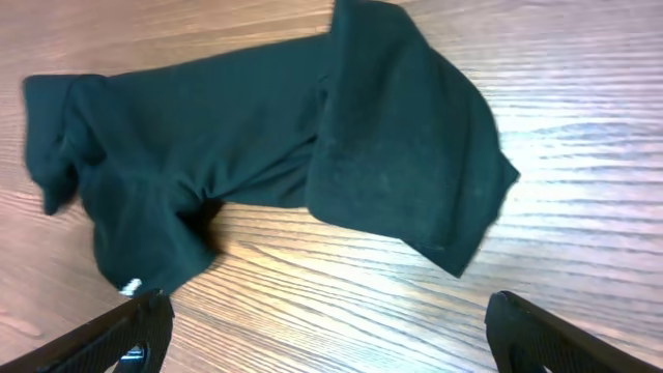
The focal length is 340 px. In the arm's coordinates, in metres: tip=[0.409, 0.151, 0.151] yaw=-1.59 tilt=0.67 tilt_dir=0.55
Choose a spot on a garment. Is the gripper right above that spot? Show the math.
Garment: pixel (342, 139)
Going straight down, the gripper lands at: (416, 259)
Offset right in the image: about -0.045 m
Offset up in the image: about 0.084 m
Image right, in the arm's axes = (cos(yaw), sin(yaw)) = (cos(-1.59), sin(-1.59)) = (-0.019, -1.000)
Image up, in the arm's axes = (-sin(yaw), cos(yaw)) = (1.000, -0.019)
Move = offset right * image right + offset up * image up = -0.045 * (-0.019, -1.000) + 0.084 * (1.000, -0.019) = (0.085, 0.043) m
Target = tip + move = (0.409, 0.151) + (0.085, 0.043) = (0.494, 0.194) m
Length of the move = sqrt(0.085^2 + 0.043^2) = 0.095 m
Lined up (within 0.02 m)? 0.095 >= 0.02, so no
